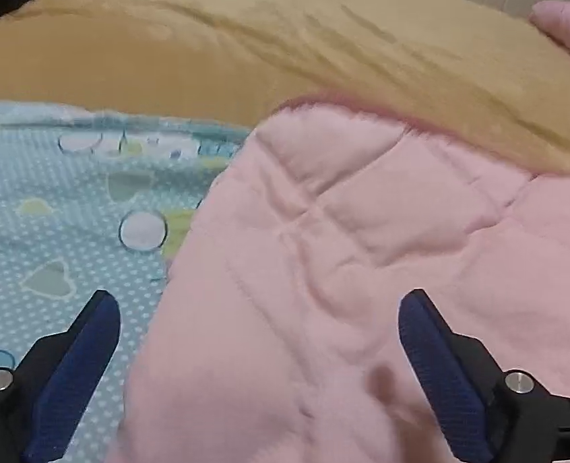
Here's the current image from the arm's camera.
depth gap the spot at pixel x=15, y=291 vs the spot at pixel x=102, y=420 (mm) = 33
the spot at pixel x=277, y=396 camera distance (mm) = 111
the spot at pixel x=370, y=250 depth value (mm) = 168
lens-to-spot at pixel x=9, y=62 distance (mm) = 396
d(the spot at pixel x=370, y=250, the spot at pixel x=271, y=98) (mm) = 287
nearer the camera, the spot at pixel x=271, y=98 or the spot at pixel x=522, y=230 = spot at pixel x=522, y=230
